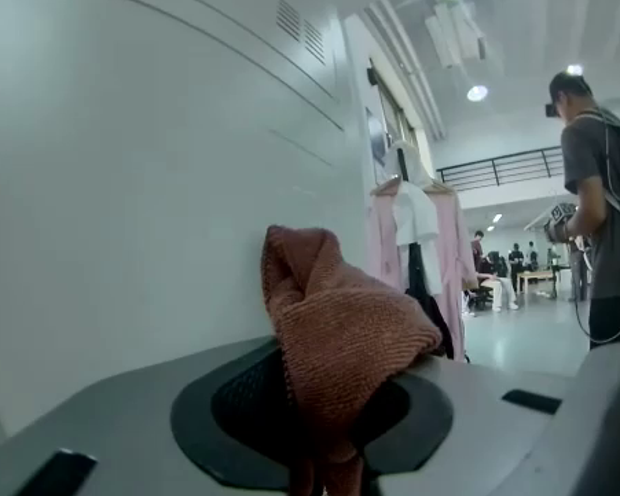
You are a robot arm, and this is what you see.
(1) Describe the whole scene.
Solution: A reddish-brown knitted cloth is held up close to the camera, next to a smooth, pale surface with vent slots. Behind it, pink, white and black garments hang near a wall, and a person in a dark T-shirt with a device on their head stands at the right. Further back is a bright indoor space with a shiny floor, a railing above and several more people.
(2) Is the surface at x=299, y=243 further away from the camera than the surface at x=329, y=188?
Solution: Nope
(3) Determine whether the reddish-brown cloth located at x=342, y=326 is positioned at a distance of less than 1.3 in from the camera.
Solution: Nope
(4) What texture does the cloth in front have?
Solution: It has a ribbed, knitted texture.
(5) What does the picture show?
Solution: A gripper holds a reddish-brown knitted cloth beside a large pale panel, with clothes on hangers and people in a bright room behind it.
